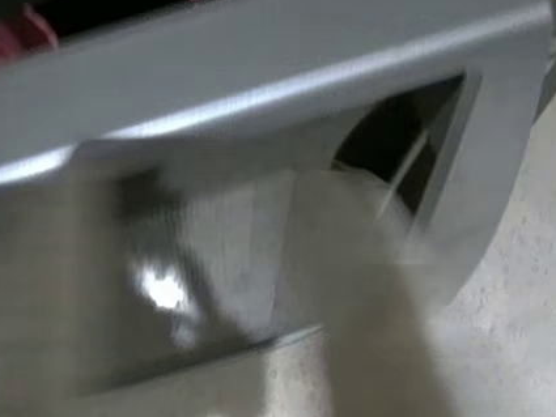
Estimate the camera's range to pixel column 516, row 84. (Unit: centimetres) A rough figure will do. 21 cm.
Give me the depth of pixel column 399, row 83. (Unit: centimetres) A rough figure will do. 19 cm.
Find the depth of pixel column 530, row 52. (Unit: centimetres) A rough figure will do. 21 cm.
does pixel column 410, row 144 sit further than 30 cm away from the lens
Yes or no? No.
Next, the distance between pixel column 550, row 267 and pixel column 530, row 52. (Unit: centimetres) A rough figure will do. 29 cm.
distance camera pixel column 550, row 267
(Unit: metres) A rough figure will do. 0.48 m.
